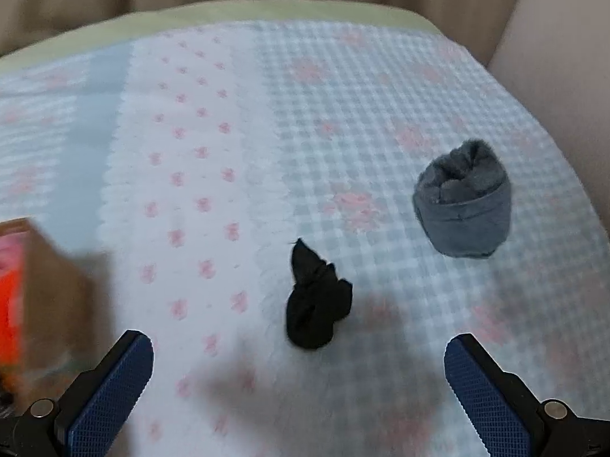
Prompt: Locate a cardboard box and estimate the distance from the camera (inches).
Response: (62, 286), 7.3 inches

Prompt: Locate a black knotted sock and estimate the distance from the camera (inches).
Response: (316, 306), 8.6 inches

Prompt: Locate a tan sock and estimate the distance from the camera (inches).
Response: Not visible.

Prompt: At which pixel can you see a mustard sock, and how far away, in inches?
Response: Not in view.

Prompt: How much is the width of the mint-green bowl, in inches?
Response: Can't see any mint-green bowl.

